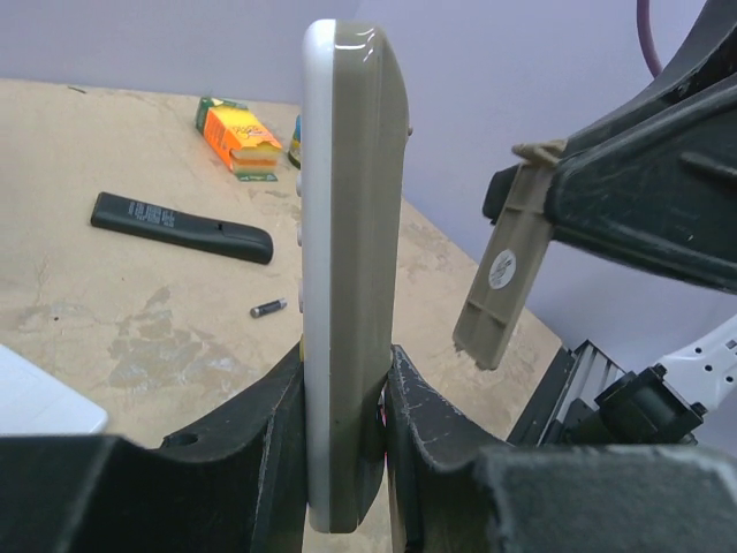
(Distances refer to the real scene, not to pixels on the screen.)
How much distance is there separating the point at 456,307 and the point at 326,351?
58.3 centimetres

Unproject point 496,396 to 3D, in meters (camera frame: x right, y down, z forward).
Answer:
(0.151, 0.145, 0.557)

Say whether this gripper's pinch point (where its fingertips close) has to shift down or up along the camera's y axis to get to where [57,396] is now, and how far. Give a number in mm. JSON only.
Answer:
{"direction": "down", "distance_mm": 53}

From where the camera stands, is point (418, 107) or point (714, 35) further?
point (418, 107)

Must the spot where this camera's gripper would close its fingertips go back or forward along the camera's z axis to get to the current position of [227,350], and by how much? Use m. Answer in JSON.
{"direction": "forward", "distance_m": 0.259}

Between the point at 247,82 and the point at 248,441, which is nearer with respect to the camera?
the point at 248,441

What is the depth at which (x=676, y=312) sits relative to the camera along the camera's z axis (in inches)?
27.58

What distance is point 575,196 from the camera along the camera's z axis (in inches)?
3.98

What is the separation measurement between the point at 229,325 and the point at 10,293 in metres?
0.170

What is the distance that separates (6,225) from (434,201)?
0.658m

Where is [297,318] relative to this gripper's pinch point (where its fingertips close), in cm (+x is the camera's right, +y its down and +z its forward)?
(-7.6, 1.7, 33.4)

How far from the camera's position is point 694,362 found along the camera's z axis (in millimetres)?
441

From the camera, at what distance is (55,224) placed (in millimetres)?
412

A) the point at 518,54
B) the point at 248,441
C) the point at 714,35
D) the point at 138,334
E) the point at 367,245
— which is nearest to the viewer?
the point at 248,441

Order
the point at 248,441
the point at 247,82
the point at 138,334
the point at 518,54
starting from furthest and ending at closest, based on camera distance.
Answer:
1. the point at 247,82
2. the point at 518,54
3. the point at 138,334
4. the point at 248,441

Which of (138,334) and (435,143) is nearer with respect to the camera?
(138,334)

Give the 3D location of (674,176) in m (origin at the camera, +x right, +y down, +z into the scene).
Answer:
(0.071, -0.025, 0.106)

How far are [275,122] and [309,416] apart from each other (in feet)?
2.628

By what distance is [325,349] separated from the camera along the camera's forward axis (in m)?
0.098

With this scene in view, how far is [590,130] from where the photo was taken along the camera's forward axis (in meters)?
0.130

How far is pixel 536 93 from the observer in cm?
72.3

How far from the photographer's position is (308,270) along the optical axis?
0.304 feet

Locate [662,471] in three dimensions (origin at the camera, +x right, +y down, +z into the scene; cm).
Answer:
(2.1, 1.4, 3.2)

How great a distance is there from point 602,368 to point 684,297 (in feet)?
0.544

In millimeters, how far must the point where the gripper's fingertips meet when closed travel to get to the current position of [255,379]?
278

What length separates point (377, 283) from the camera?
98 millimetres

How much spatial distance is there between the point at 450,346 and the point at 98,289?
1.316 ft
